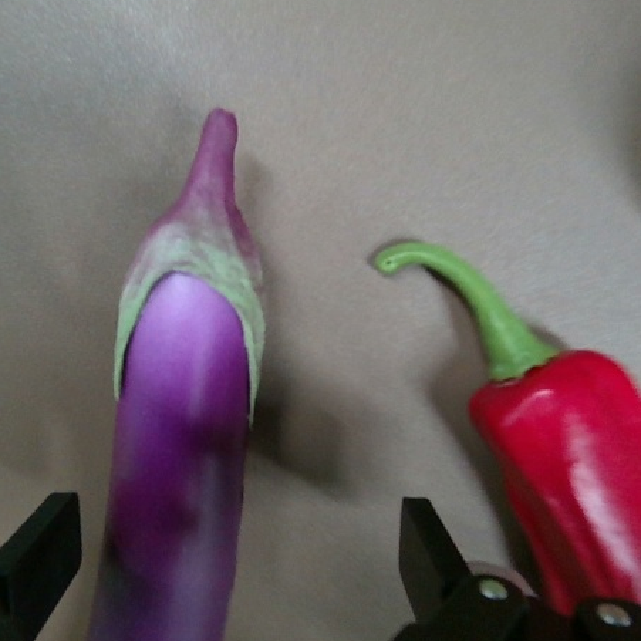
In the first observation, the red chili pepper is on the right.
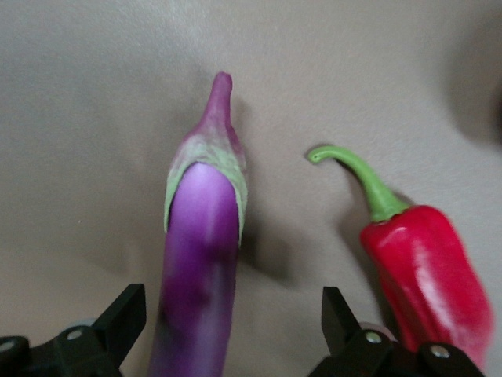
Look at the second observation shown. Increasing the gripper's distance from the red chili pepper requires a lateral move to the left.
